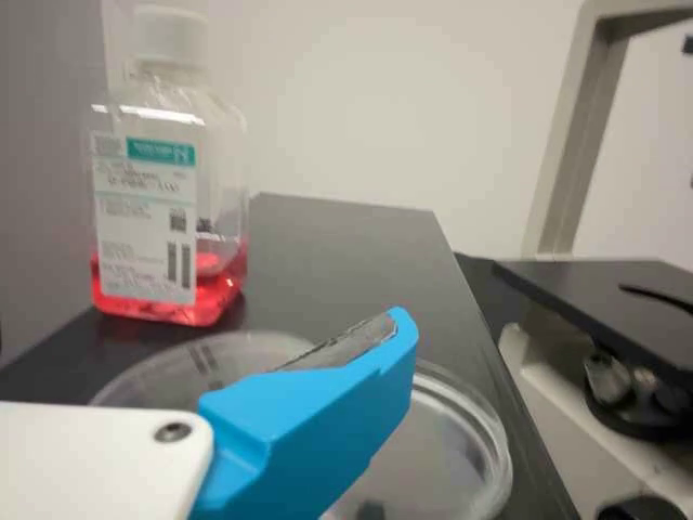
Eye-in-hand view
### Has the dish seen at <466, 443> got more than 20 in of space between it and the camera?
no

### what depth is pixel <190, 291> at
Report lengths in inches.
10.9 in

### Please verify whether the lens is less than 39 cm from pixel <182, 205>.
yes

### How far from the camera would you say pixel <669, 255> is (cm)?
112.7 cm

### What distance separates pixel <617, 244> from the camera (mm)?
1140 mm

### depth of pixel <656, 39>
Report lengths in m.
1.000 m

